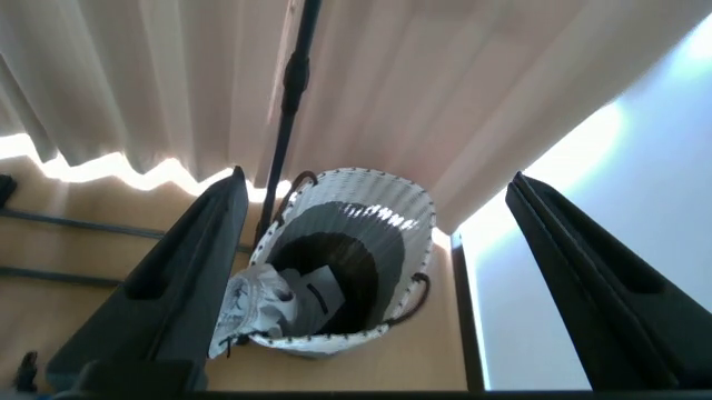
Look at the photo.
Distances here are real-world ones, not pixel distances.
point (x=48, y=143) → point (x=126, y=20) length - 53 centimetres.
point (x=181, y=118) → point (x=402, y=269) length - 68 centimetres.
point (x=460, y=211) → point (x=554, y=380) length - 56 centimetres.
